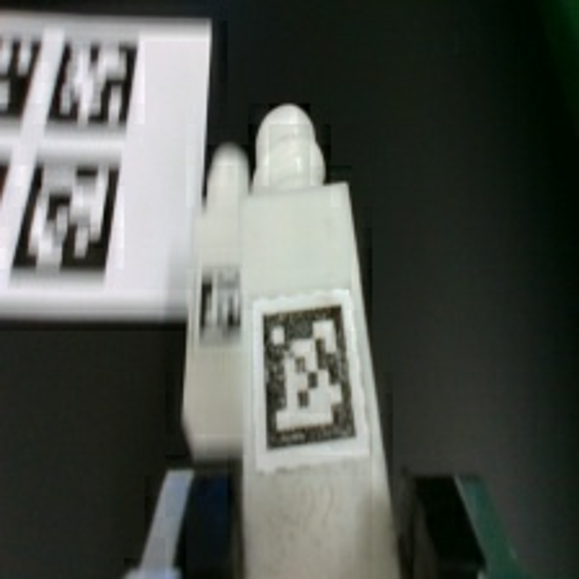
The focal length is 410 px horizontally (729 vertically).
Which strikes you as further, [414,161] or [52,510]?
[414,161]

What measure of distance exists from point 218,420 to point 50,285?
108 mm

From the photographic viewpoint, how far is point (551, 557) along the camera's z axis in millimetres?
179

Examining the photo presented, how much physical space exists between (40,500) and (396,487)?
155 mm

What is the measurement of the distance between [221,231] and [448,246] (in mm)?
128

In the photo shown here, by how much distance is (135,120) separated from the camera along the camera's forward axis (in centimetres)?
24.8

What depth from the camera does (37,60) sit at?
259 mm

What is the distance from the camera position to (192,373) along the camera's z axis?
0.553 feet

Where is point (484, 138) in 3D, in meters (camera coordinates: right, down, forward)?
(0.121, -0.052, 0.259)

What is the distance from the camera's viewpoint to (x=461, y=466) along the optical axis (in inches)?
7.49

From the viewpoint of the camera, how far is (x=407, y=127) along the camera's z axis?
0.849 feet

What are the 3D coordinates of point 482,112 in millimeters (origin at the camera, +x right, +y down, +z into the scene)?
(123, -63, 267)

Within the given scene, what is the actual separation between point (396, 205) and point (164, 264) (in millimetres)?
132

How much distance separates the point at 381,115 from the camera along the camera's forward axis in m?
0.26

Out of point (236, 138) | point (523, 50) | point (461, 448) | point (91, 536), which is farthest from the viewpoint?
point (523, 50)

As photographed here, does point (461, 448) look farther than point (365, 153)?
No

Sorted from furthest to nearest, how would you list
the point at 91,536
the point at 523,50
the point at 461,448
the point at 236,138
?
the point at 523,50
the point at 236,138
the point at 461,448
the point at 91,536

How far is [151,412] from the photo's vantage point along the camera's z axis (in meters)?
0.19

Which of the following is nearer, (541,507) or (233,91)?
(541,507)

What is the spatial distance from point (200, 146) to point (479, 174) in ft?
0.56

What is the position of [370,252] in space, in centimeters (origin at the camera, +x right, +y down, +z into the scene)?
(4.3, -1.0, 22.6)

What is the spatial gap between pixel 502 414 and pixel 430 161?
0.10 metres

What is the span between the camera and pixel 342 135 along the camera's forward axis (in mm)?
254
